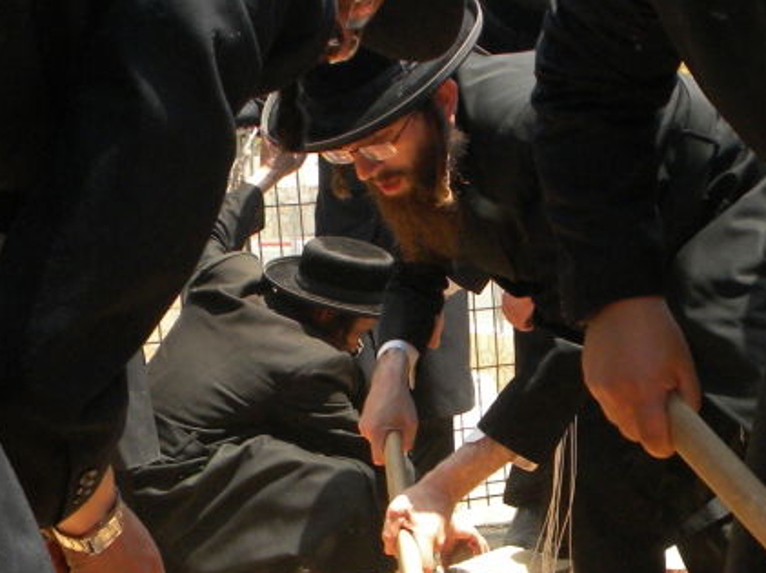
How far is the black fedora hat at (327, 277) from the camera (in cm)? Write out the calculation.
Edge pixels: (264, 265), (387, 292)
Real size ≈ 25.6 cm
Size in pixels = √((387 − 264)² + (292 − 265)²) = 126 px
Focal length ≈ 1510 px
Depth = focal length × real size ÷ size in pixels = 1510 × 25.6 ÷ 126 = 306.8 cm
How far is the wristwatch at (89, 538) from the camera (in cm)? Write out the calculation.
Edge pixels: (51, 543), (125, 506)
Real size ≈ 6.9 cm
Size in pixels = √((125 − 51)² + (543 − 506)²) = 83 px
Depth = focal length × real size ÷ size in pixels = 1510 × 6.9 ÷ 83 = 125.5 cm
